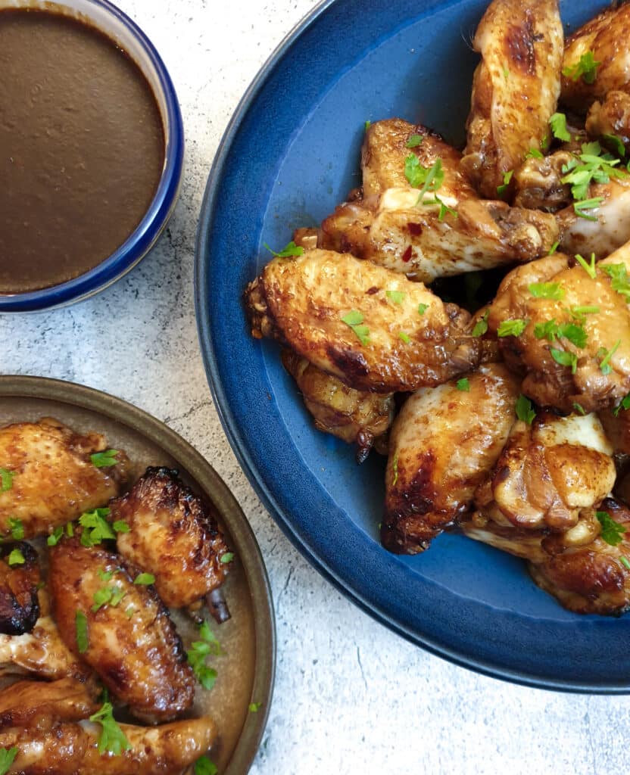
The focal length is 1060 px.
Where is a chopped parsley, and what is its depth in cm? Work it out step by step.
Pixel: (109, 732)
Edges: (101, 706), (119, 755)
Span in the image = √((119 − 101)² + (755 − 706)²) = 52 px
Real span ≈ 2.2 cm
Depth = focal length × real span / span in the image = 1060 × 2.2 / 52 = 44.8 cm
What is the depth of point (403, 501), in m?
0.420
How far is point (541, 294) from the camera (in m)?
0.382
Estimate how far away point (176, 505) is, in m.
0.447
